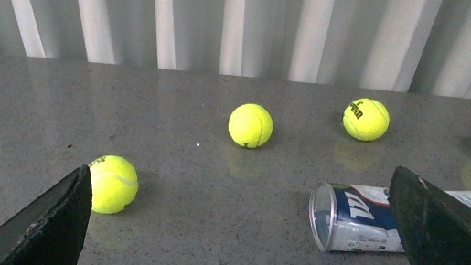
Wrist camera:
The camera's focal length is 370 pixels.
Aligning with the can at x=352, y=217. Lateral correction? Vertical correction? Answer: Needs 5.5 in to the right and 8.4 in down to point at the can at x=352, y=217.
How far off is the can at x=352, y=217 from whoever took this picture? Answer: Its depth is about 14.4 in.
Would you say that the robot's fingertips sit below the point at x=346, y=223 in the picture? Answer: No.
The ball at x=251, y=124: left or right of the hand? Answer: Pretty sure it's right.
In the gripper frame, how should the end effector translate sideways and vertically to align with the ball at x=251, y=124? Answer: The alignment correction needed for the ball at x=251, y=124 in the tool frame is 2.3 in to the right and 8.7 in down.
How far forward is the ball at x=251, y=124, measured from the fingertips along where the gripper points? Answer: 14.5 in ahead.
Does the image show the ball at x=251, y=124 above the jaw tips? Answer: Yes.
